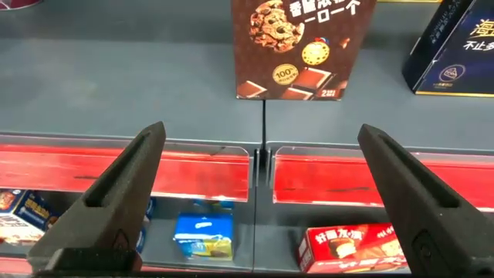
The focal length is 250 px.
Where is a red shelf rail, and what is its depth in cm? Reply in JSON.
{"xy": [323, 180], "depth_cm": 19.4}
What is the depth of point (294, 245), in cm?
54.5
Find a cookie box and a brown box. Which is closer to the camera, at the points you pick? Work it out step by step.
Cookie box: at (203, 238), depth ≈ 42.8 cm
Brown box: at (299, 35), depth ≈ 17.7 cm
Comparison: 17.7 < 42.8
Closer: brown box
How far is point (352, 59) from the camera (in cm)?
18.9
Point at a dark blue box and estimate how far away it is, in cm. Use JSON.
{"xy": [448, 69], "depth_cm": 20.6}
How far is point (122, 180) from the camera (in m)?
0.085
